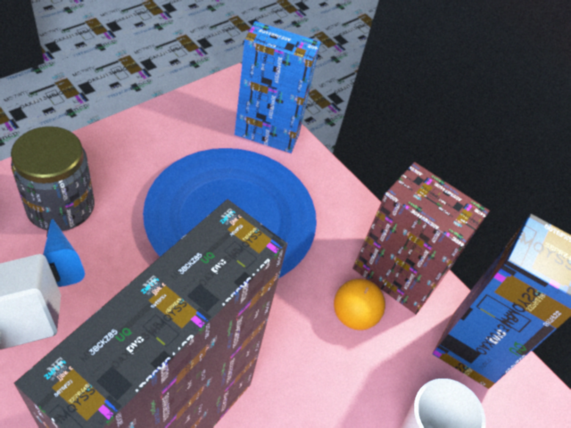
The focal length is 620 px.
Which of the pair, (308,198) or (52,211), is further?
(308,198)

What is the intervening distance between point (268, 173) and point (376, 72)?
49.6cm

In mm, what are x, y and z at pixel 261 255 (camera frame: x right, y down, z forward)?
(-17, 30, 452)

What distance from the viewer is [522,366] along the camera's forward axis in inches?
29.68

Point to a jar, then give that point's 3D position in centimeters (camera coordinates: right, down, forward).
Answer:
(53,177), at (-25.7, -4.0, 69.1)

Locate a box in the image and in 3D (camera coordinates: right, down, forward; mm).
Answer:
(417, 236), at (144, 25, 684)

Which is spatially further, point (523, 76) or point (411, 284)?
point (523, 76)

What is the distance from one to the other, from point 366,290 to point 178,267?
0.324 meters

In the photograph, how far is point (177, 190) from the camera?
82.4 centimetres

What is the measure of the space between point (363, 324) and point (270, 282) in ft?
0.849

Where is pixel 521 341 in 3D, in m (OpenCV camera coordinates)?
(0.242, 0.130, 0.640)

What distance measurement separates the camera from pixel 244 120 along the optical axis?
87.9 cm

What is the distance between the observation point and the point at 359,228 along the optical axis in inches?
33.10

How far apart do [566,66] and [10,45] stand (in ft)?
5.301

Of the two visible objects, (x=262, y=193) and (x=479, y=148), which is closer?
(x=262, y=193)

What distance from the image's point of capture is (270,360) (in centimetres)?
71.3

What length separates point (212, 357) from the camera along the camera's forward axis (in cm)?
48.0

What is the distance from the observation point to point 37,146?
708mm

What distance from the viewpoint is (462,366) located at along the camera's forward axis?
72.8 centimetres
